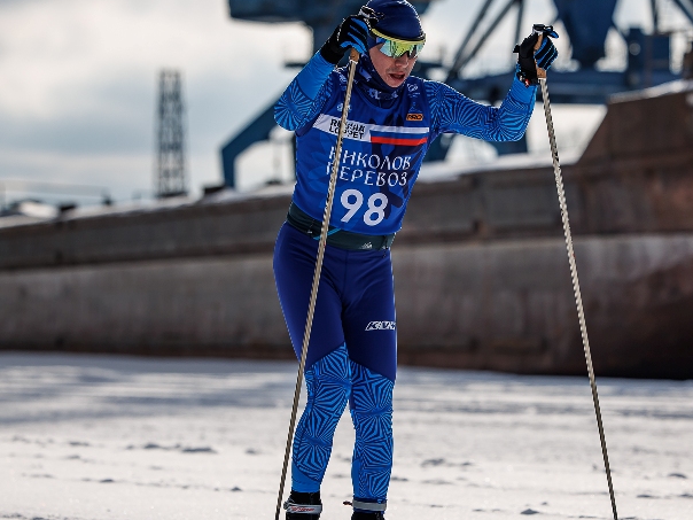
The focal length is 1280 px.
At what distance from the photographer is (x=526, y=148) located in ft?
96.3

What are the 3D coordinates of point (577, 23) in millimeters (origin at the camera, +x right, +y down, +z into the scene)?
(6678, -6826, 36920)

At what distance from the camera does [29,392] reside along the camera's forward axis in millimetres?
13374

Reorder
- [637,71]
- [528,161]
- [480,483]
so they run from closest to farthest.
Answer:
[480,483]
[528,161]
[637,71]

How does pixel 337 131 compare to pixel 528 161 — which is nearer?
pixel 337 131

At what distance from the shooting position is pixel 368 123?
4548mm

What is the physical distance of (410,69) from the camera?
4586mm

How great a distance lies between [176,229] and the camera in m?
21.0

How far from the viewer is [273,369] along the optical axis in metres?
16.6

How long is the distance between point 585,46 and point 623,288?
77.4 ft

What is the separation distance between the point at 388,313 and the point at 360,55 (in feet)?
3.06

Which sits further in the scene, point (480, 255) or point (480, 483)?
point (480, 255)

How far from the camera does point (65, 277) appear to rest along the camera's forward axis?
22.8 metres

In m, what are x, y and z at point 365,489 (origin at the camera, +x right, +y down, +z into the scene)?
(0.07, 0.79, 4.42)

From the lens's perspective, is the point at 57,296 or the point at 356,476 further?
the point at 57,296

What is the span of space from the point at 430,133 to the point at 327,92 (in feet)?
1.42

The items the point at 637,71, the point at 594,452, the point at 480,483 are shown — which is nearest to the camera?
the point at 480,483

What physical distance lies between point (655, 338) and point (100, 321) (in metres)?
10.9

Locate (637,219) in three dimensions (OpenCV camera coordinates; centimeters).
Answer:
(331, -46, 1451)

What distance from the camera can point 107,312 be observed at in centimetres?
2178

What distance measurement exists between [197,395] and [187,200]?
9584 millimetres

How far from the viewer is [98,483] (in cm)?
659

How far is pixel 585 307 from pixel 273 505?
9.15m
